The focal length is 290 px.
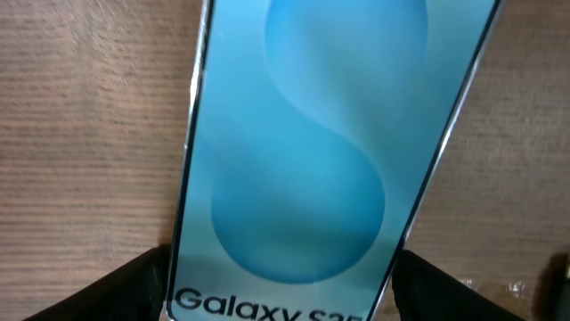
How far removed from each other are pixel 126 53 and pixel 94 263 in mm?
70

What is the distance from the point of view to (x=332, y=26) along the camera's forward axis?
71mm

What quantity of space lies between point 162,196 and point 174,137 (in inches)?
0.78

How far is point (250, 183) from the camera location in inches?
3.19

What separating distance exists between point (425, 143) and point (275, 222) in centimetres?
4.9

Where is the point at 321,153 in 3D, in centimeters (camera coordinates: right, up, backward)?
(1.0, 0.2, -8.0)

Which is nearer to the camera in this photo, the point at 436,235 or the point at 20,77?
the point at 20,77

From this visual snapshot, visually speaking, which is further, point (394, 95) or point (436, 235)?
point (436, 235)

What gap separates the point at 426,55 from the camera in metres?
0.074

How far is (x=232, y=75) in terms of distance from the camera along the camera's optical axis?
7.3cm

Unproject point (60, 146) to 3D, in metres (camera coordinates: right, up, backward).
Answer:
(-0.067, 0.004, -0.085)

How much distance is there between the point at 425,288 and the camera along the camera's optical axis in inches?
3.03

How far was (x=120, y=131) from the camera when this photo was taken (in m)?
0.084

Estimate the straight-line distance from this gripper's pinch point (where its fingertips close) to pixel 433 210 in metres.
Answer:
0.054

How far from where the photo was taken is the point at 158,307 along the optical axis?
8.9 cm

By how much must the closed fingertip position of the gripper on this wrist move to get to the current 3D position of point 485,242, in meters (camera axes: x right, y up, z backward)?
(0.073, 0.005, -0.008)

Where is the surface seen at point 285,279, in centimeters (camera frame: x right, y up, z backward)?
(0.0, -3.7, -9.0)

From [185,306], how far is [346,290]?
0.052 m

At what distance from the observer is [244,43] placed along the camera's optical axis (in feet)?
0.233

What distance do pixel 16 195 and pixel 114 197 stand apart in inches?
1.16

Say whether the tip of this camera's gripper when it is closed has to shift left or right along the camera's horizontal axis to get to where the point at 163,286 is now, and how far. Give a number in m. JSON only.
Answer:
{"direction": "left", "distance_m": 0.038}

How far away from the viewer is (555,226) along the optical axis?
102 millimetres
